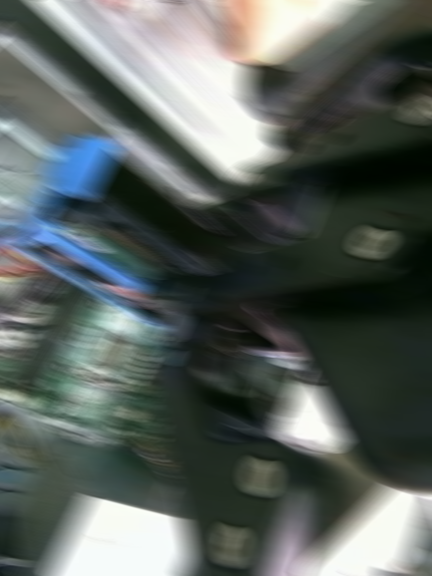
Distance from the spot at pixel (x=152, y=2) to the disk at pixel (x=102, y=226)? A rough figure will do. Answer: Roughly 423 mm in a straight line.
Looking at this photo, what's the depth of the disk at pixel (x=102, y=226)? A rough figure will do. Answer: It's roughly 131 mm from the lens.
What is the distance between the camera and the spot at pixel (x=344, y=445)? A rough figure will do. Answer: The spot at pixel (x=344, y=445) sits about 70 mm away.
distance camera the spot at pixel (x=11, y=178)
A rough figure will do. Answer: 375 mm, roughly.
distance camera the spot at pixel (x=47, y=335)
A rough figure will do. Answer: The depth is 386 mm.
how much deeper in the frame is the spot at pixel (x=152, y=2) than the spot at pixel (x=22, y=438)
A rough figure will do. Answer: 65 mm, approximately.
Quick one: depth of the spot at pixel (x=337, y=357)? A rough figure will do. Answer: I'd estimate 69 mm.
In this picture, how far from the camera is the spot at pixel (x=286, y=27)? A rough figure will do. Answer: Close to 466 mm.
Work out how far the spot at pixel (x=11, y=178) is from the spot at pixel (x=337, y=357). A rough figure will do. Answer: Just about 393 mm.
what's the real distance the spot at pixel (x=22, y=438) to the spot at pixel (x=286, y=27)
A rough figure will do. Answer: Close to 533 mm.
